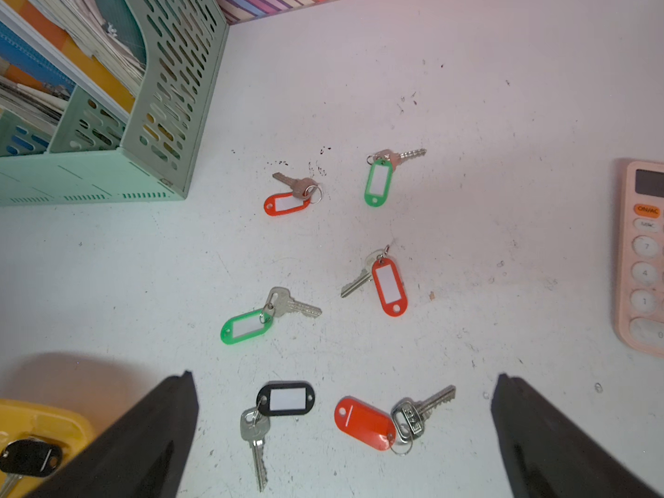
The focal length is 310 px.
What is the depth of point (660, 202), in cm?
25.2
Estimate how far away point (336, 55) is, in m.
0.393
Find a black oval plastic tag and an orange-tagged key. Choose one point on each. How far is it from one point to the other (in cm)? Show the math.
Black oval plastic tag: pixel (285, 397), depth ≈ 26.0 cm
Orange-tagged key: pixel (359, 419), depth ≈ 24.7 cm
Difference in the image plane ≈ 6.2 cm
Depth difference = 26.0 - 24.7 = 1.3 cm
Straight-line distance = sqrt(difference in the image plane^2 + depth difference^2) = sqrt(6.2^2 + 1.3^2) = 6.3 cm
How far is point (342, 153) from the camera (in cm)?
33.9
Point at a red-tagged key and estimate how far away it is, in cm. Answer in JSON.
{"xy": [390, 289], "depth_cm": 27.7}
